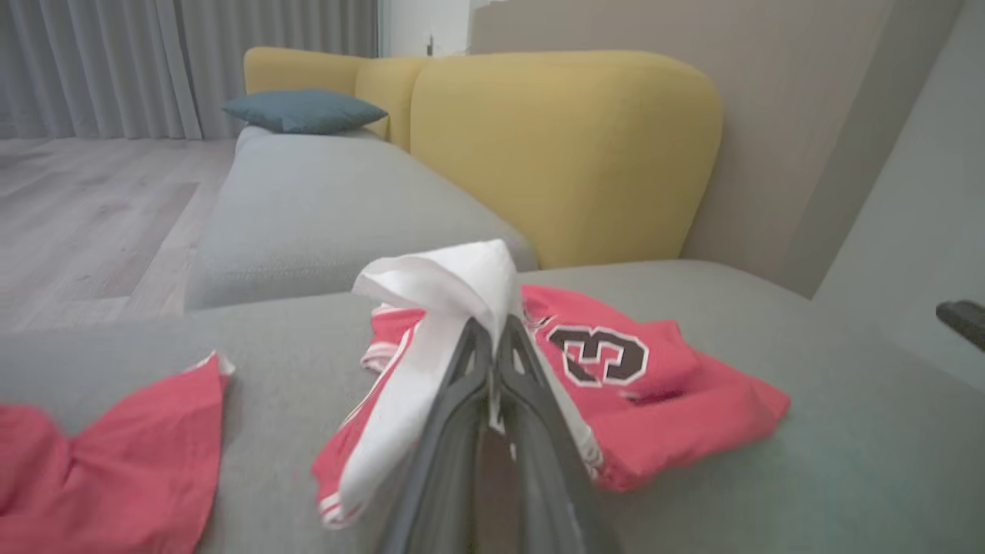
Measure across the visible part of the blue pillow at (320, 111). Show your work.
Real span ≈ 63.6 cm
Endpoints: (225, 111), (385, 111)
Span in pixels = 385 − 225 = 160 px
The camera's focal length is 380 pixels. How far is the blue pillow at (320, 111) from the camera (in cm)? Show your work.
Distance from the camera = focal length × real span / span in pixels = 380 × 63.6 / 160 = 151.1 cm
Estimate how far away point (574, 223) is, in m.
0.69
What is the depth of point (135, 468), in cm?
17.8
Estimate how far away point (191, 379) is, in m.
0.23
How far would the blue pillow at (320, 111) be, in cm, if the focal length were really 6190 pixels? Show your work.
Distance from the camera = focal length × real span / span in pixels = 6190 × 63.6 / 160 = 2460.5 cm
